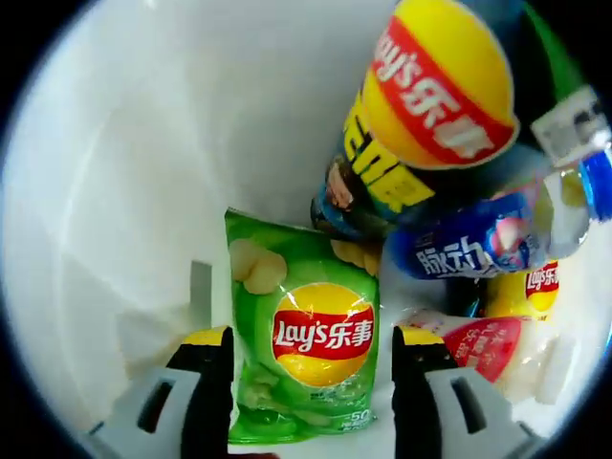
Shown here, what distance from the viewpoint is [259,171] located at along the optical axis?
0.15 m

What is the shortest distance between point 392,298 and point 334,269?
0.318 feet

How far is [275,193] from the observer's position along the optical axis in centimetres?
17.4

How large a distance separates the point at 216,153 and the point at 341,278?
11.2 cm

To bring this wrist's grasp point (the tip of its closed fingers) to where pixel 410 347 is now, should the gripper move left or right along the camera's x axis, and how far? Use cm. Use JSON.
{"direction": "right", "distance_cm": 4.6}

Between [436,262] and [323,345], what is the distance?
9.9 centimetres

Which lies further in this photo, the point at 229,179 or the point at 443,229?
the point at 229,179

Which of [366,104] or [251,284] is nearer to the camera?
[366,104]

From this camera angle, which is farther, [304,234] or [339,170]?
[304,234]

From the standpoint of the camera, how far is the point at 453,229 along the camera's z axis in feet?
0.33

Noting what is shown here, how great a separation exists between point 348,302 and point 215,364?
0.258 feet

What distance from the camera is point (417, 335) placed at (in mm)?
80

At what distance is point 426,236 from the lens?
13.0 centimetres

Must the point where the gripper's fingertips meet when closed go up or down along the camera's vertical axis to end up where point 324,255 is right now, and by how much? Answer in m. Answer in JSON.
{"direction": "up", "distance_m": 0.036}

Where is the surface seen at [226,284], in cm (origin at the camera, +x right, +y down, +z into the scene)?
(-6.8, 4.1, 14.5)

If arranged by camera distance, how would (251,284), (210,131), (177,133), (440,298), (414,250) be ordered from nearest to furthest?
(177,133), (210,131), (251,284), (414,250), (440,298)

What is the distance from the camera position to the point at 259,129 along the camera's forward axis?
4.50 inches

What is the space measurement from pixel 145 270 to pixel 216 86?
0.317 ft

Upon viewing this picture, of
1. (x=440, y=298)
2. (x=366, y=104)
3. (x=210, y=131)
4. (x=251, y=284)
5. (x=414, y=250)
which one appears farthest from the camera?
(x=440, y=298)

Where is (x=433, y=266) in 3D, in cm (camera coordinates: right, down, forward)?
(9.3, 2.6, 13.4)

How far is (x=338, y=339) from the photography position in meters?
0.10

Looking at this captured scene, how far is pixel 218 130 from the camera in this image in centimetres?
10.3

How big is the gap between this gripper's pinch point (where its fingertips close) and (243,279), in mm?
47

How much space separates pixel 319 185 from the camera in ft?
0.55

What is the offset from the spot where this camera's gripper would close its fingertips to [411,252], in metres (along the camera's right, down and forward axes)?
(0.084, -0.033, 0.027)

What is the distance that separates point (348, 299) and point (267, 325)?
0.168 feet

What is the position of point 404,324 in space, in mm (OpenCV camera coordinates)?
(90, 90, 167)
